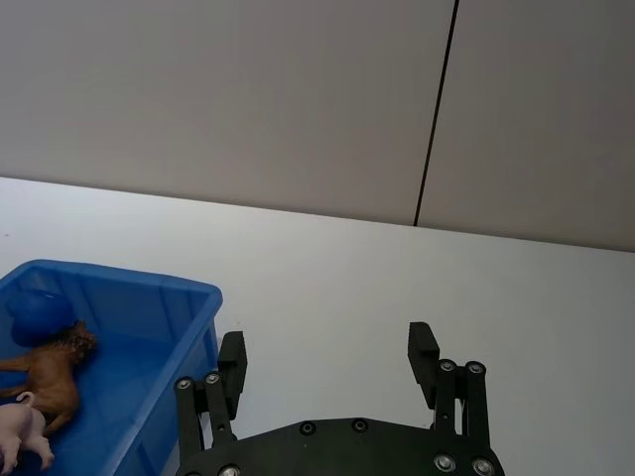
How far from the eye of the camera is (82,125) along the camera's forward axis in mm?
541

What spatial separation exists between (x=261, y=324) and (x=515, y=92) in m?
0.363

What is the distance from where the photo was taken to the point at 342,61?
17.20 inches

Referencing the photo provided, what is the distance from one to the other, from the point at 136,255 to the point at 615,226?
582mm

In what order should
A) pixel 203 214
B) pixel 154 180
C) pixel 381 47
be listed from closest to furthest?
pixel 381 47 < pixel 203 214 < pixel 154 180

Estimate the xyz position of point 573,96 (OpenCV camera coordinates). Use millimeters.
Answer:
(274, -150, 410)

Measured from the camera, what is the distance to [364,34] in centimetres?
41.8

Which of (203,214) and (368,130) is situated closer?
(368,130)

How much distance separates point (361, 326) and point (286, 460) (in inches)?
10.80

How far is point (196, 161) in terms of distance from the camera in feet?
1.776

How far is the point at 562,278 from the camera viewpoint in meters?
0.442

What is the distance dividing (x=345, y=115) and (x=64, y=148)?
41.5 centimetres

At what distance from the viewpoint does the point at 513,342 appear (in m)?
0.361

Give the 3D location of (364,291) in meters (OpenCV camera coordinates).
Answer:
(0.052, 0.056, 0.417)

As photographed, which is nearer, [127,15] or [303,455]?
[303,455]

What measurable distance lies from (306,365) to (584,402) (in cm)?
22.7

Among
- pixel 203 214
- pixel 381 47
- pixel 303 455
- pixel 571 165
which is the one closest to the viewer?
pixel 303 455

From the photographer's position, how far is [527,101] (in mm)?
421

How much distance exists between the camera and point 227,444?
0.113 metres

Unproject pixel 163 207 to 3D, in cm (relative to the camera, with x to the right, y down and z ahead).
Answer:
(-21.2, -4.3, 54.3)

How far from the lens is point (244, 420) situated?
0.291m

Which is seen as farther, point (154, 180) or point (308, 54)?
point (154, 180)

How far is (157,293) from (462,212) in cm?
38.2
